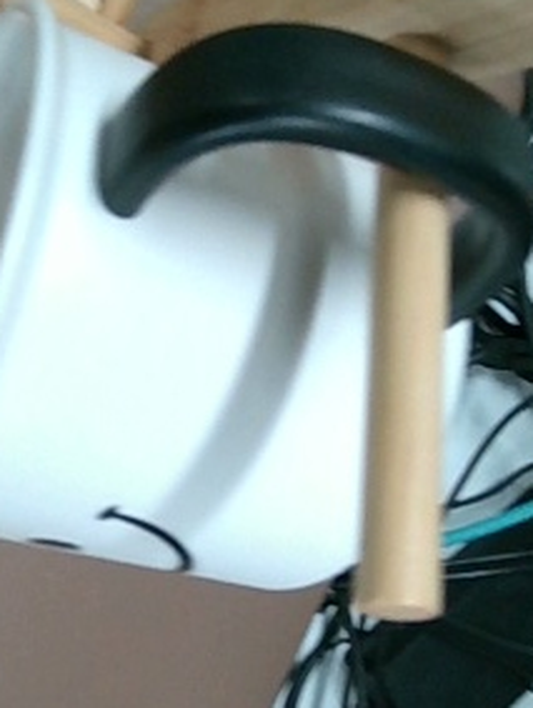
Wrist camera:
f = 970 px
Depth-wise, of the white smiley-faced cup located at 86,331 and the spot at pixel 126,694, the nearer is the white smiley-faced cup located at 86,331.
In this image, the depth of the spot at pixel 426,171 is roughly 12.7 centimetres.
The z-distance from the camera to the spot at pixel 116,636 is 45.5 centimetres.
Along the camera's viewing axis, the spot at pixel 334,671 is 53.2 centimetres out.
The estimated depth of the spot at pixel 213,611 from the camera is 48.2 centimetres.
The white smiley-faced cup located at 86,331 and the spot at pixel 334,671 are 43.8 centimetres apart.
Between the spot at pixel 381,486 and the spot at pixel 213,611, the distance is 38.4 centimetres.
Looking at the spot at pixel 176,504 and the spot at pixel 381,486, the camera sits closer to the spot at pixel 381,486.
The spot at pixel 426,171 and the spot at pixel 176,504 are 6.4 centimetres apart.
